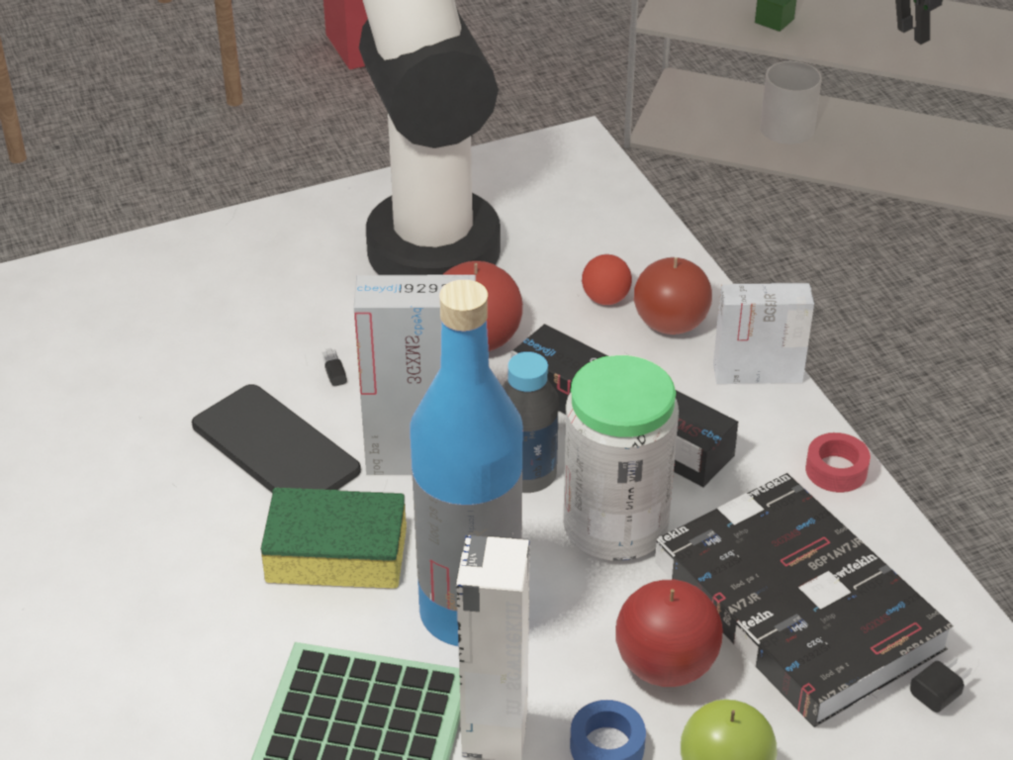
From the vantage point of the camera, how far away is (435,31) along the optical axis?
1.467 m

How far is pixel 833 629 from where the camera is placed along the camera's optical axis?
4.258ft

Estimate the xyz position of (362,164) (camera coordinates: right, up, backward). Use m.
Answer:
(-0.238, 0.355, -3.002)

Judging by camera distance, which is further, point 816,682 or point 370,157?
point 370,157

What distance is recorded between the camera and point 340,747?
4.051 feet

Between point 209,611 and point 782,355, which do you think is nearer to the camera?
point 209,611

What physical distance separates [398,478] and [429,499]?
0.727 feet

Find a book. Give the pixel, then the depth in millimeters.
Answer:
[804, 598], 1320 millimeters

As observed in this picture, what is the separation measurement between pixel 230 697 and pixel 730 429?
440 mm

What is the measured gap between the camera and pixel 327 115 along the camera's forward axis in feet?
10.200

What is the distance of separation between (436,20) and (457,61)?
37 millimetres

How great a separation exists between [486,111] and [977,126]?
5.795 ft

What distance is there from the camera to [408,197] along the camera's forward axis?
5.193ft

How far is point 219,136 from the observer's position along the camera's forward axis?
306.4 centimetres

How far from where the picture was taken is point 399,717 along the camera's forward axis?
1.253 metres

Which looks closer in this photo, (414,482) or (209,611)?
(414,482)

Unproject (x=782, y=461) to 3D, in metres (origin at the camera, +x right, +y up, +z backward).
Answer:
(0.221, -0.066, -1.461)

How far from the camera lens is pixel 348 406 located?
151.0cm
